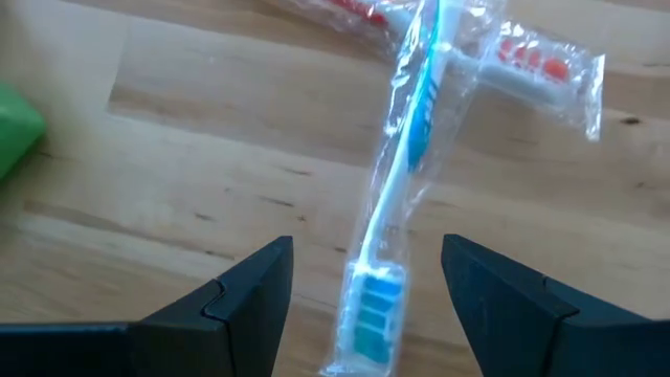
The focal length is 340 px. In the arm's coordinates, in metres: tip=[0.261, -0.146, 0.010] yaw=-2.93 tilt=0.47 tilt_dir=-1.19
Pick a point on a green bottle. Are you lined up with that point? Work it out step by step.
Green bottle: pixel (22, 120)
Where the gripper would land: (374, 242)
Gap right in the image ~ -0.128 m
Gap up in the image ~ 0.044 m
Image right, in the arm's axes = (cos(yaw), sin(yaw)) = (cos(-2.93), sin(-2.93)) = (-0.978, -0.210)
Image up, in the arm's axes = (-sin(yaw), cos(yaw)) = (0.210, -0.978)
Move = gap right * image right + gap up * image up = -0.128 * (-0.978, -0.210) + 0.044 * (0.210, -0.978) = (0.134, -0.016) m
Target = tip + move = (0.261, -0.146) + (0.134, -0.016) = (0.395, -0.162) m
Length of the move = sqrt(0.134**2 + (-0.016)**2) = 0.135 m
Lined up (within 0.02 m)? 0.135 >= 0.02, so no
